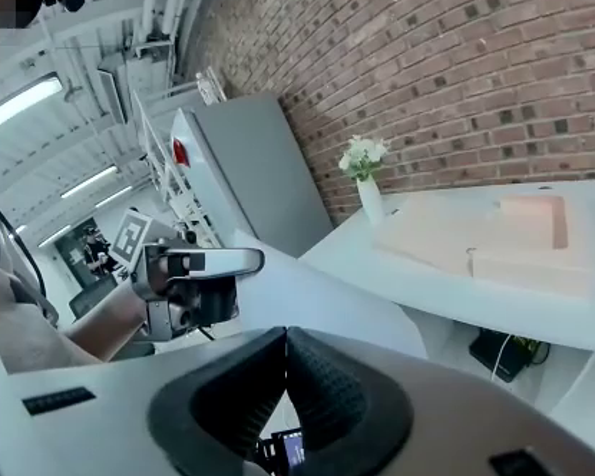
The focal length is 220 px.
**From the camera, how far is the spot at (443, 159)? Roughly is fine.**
It's 73 centimeters away.

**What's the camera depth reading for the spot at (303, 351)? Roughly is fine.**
It's about 9 centimeters away.

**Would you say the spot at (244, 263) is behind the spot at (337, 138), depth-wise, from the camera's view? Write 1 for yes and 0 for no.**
0

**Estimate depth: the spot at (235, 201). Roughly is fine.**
It's roughly 101 centimeters from the lens.

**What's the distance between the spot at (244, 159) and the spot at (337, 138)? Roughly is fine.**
Looks like 49 centimeters.

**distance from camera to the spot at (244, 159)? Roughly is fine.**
The depth is 101 centimeters.

